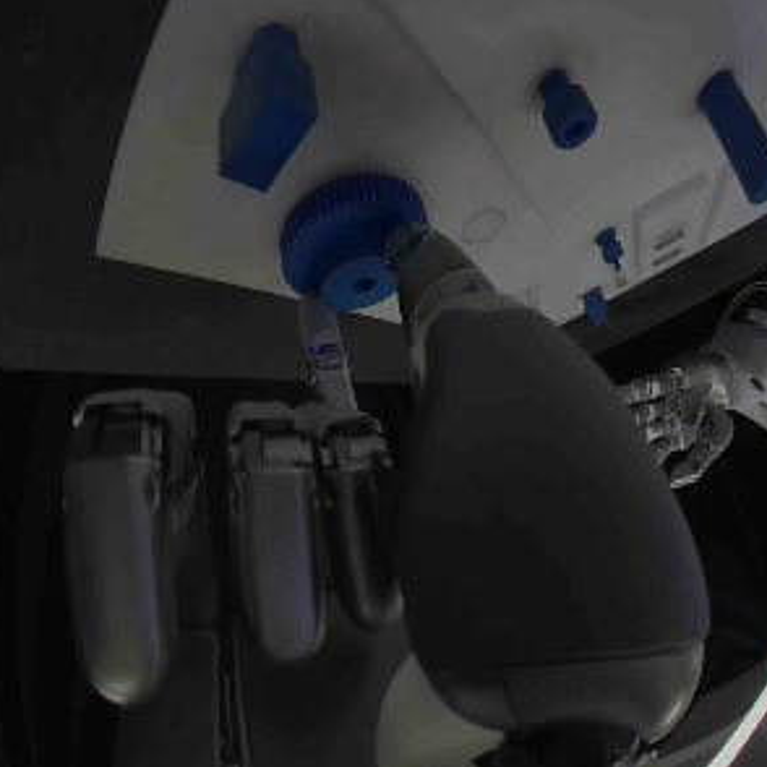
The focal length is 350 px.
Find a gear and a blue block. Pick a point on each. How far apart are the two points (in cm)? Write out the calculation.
Gear: pixel (345, 241), depth ≈ 12.1 cm
Blue block: pixel (267, 103), depth ≈ 5.5 cm
Gap in the image plane ≈ 0.5 cm
Depth gap = 12.1 - 5.5 = 6.6 cm
Total distance = √(gap in the image plane² + depth gap²) = √(0.5² + 6.6²) = 6.6 cm
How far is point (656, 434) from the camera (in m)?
0.323
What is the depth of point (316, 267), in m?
0.133
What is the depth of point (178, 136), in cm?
7.8
